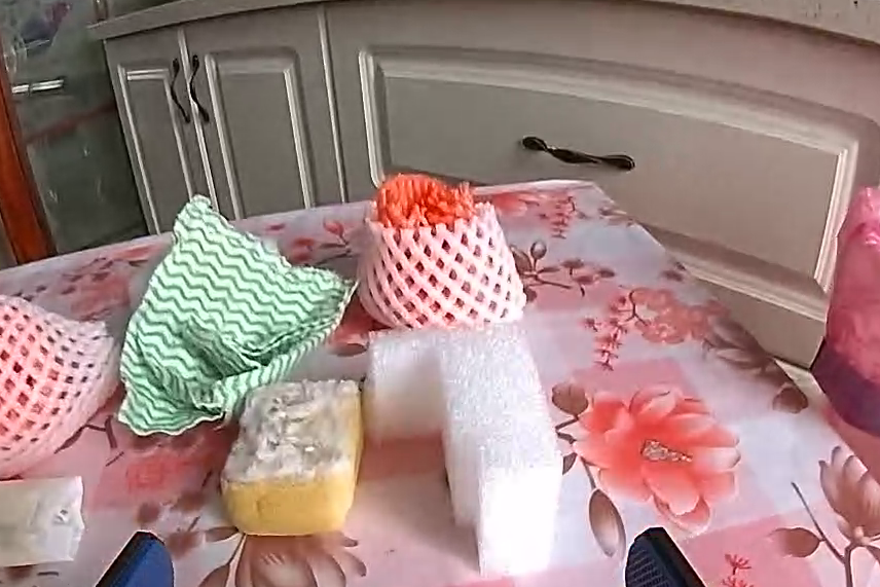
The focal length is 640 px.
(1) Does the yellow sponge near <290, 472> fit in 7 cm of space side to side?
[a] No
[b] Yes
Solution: [b]
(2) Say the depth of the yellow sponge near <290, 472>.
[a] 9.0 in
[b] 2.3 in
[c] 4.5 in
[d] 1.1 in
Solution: [a]
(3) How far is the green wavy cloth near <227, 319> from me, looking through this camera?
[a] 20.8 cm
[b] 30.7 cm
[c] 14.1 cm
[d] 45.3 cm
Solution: [b]
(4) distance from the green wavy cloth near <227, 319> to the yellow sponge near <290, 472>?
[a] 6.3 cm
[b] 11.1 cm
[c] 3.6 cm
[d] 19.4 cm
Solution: [b]
